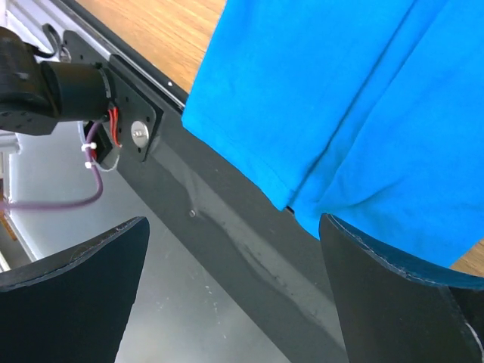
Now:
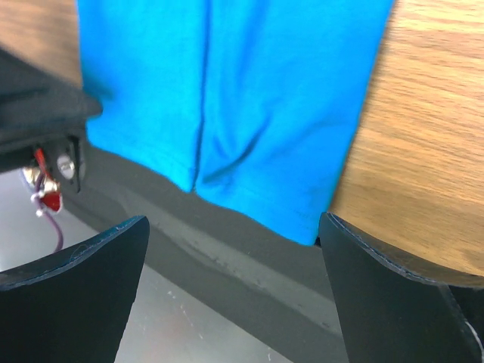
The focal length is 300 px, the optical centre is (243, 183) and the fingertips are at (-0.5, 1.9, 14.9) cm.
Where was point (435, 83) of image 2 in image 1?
out of view
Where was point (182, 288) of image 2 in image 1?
[224, 288]
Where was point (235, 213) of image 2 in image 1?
[319, 244]
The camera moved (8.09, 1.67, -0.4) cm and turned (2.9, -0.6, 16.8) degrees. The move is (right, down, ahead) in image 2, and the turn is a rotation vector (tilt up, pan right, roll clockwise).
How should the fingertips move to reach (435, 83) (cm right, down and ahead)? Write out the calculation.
Match in image 1: out of view, so can't triangulate
Depth ≈ 13.9 cm
Right of the camera = (x - centre x) × depth / focal length = (435 - 243) × 13.9 / 300 = 8.9 cm
Down from the camera = (y - centre y) × depth / focal length = (83 - 183) × 13.9 / 300 = -4.6 cm
From the fingertips = (right, down, depth) - fingertips = (8.9, -4.6, 13.9) - (-0.5, 1.9, 14.9) = (9.4, -6.5, -1.0) cm
Between the fingers? no
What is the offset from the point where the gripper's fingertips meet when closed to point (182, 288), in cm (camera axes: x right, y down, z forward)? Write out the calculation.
Match in image 1: (224, 288)
Lens distortion: small
With the camera's turn undone = (224, 288) rotated by (-2.9, 0.6, -16.8) degrees = (261, 306)
Disparity in x = 261 - 182 = 79 px
Pixels from centre = 261 - 243 = 18 px
Depth = (focal length × move right - pixels from centre × move ahead) / disparity = (300 × 8.09 - 18 × (-0.4)) / 79 = (2427 - (-7.2)) / 79 = 2434.2 / 79 = 30.8 cm
Right of the camera = (x - centre x) × depth / focal length = (182 - 243) × 30.8 / 300 = -6.3 cm
Down from the camera = (y - centre y) × depth / focal length = (288 - 183) × 30.8 / 300 = 10.8 cm
From the fingertips = (right, down, depth) - fingertips = (-6.3, 10.8, 30.8) - (-0.5, 1.9, 14.9) = (-5.8, 8.9, 15.9) cm
Between the fingers? no
